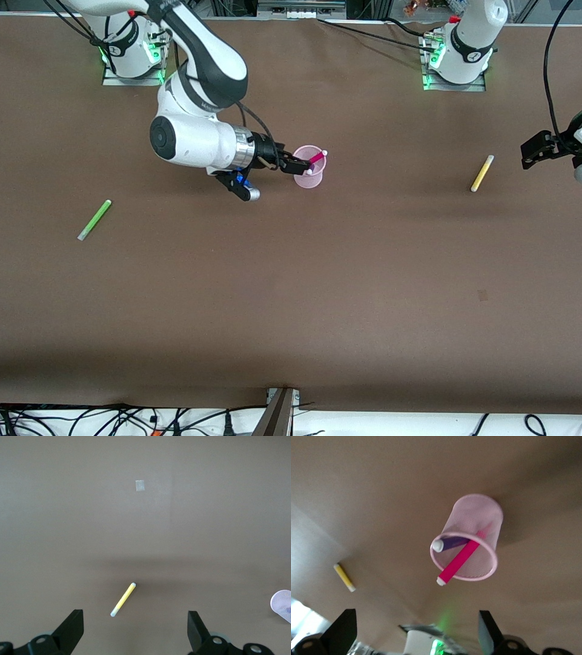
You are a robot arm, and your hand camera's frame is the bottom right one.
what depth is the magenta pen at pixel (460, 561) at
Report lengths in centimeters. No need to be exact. Estimated at 26 cm.
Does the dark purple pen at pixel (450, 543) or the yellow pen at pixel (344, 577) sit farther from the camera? The yellow pen is further.
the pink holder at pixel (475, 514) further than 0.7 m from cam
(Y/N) N
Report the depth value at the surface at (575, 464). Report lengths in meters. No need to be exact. Estimated at 0.24 m.
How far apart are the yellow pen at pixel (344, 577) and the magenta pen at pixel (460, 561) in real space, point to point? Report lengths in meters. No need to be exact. Close to 0.51 m.
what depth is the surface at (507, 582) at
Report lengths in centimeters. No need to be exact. 43 cm or so.
